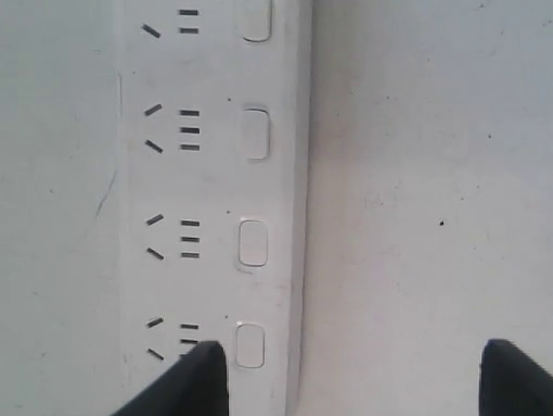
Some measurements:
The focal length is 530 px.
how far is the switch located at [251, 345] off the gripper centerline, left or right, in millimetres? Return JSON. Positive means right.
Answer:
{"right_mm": -40}
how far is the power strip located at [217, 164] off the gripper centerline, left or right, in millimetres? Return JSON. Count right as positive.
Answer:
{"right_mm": -52}
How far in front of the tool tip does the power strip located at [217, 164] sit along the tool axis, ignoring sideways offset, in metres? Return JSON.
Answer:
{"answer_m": 0.107}
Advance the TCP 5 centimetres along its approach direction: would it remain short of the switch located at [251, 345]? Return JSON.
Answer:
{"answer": true}
